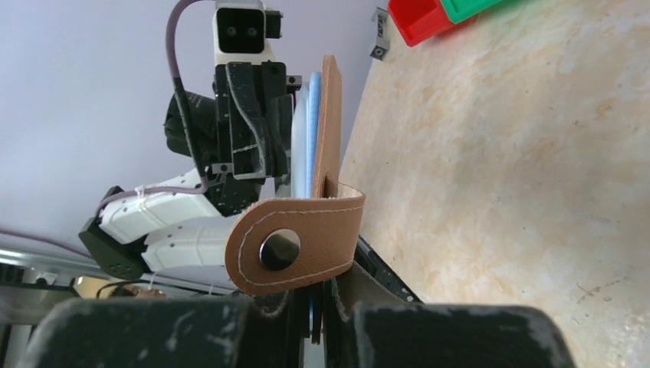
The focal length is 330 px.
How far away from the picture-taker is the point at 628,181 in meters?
0.194

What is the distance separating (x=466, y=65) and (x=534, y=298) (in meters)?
0.273

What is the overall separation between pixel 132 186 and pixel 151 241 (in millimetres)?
305

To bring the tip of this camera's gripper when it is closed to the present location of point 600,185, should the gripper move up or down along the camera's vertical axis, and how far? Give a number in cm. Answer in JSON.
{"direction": "up", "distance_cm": 2.1}

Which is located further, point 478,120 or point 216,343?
point 478,120

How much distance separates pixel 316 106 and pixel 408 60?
0.502 metres

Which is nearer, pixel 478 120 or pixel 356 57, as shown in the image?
pixel 478 120

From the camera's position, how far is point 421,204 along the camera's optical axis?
408 mm

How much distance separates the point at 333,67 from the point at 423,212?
321 millimetres

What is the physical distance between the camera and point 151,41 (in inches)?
27.82

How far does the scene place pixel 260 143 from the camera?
0.780ft

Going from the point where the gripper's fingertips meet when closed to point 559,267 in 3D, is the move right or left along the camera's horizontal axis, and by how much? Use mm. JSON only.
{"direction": "right", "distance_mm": 162}

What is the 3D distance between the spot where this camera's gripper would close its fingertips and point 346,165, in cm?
61.8

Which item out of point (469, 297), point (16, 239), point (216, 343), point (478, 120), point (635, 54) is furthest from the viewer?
point (16, 239)

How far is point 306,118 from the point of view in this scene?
0.120 meters

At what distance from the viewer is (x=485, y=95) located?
1.118 ft

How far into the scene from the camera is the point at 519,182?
272 millimetres

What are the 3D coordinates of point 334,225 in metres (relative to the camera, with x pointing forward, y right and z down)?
(0.086, 0.002, 0.010)

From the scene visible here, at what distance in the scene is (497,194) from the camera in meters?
0.293

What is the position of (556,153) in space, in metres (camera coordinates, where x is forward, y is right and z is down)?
(0.245, 0.173, -0.024)

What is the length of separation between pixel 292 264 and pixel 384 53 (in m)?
0.686

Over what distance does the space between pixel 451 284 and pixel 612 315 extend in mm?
142

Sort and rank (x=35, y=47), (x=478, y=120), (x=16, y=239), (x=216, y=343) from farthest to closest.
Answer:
(x=16, y=239), (x=35, y=47), (x=478, y=120), (x=216, y=343)

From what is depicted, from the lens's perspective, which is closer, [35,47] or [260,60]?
[260,60]

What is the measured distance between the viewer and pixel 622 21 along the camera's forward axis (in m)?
0.222

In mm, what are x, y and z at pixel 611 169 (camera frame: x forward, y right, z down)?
(205, 179, -11)

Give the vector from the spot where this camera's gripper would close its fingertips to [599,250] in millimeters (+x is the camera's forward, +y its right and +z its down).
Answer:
(52, 172, 19)
